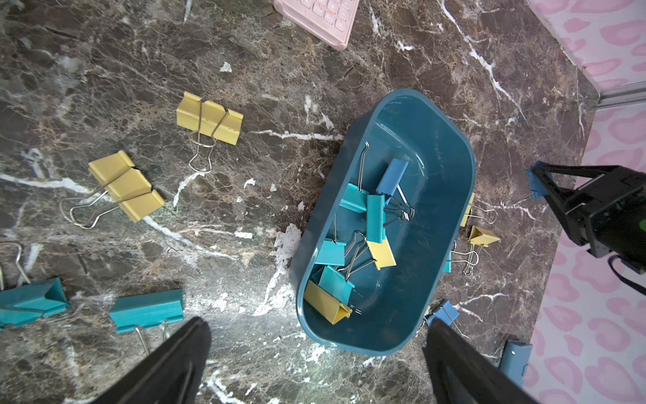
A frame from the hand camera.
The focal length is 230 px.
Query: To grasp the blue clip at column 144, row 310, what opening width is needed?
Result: approximately 28 mm
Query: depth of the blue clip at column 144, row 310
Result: approximately 193 mm
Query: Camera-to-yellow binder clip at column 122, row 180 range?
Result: approximately 178 mm
